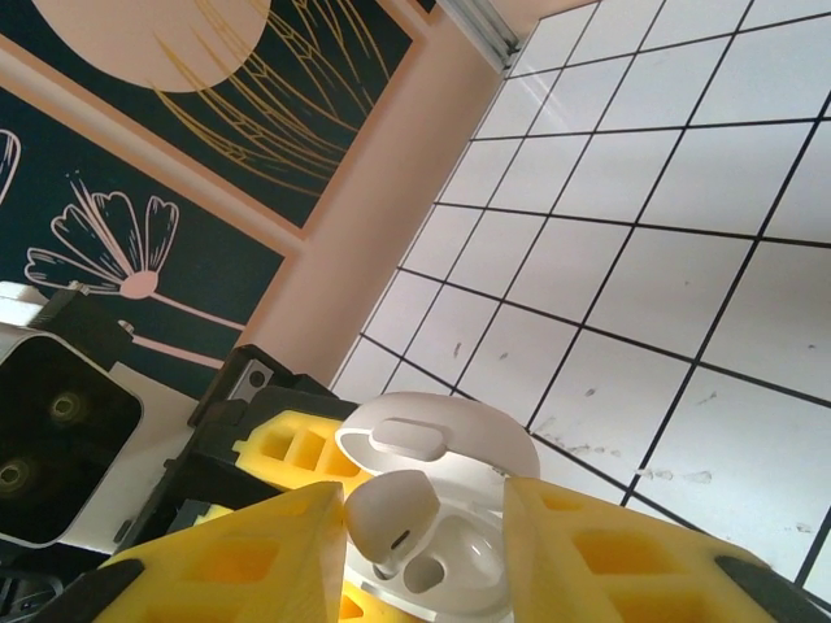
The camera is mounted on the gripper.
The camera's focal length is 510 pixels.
In real life, the one that is shorter in length out of the white tile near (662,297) and the white earbud is the white earbud.
With respect to the white earbud, the white tile is positioned to the right in the frame.
the depth move for the white tile to reach the white earbud, relative to the camera, is closer
The answer for where the white earbud is vertically in the image relative to the white tile is down.
